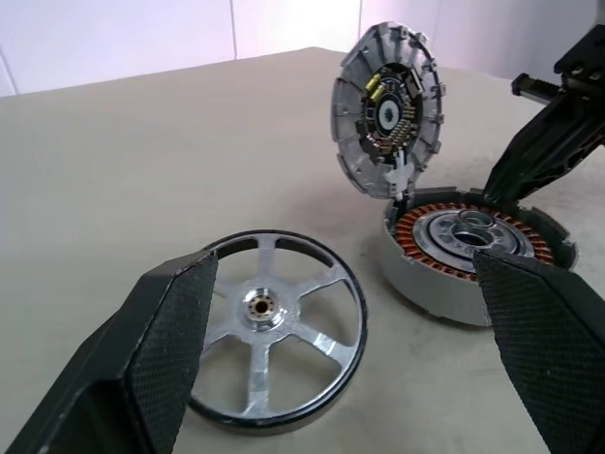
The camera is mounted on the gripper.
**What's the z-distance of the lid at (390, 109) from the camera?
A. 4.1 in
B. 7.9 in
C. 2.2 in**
B. 7.9 in

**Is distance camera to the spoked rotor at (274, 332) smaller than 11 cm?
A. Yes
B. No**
B. No

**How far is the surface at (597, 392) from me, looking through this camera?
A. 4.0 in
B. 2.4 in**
B. 2.4 in

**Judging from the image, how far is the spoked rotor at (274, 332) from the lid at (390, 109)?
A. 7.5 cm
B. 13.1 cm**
B. 13.1 cm

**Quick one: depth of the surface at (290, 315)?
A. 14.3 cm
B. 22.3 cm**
A. 14.3 cm

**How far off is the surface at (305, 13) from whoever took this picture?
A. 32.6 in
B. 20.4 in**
A. 32.6 in

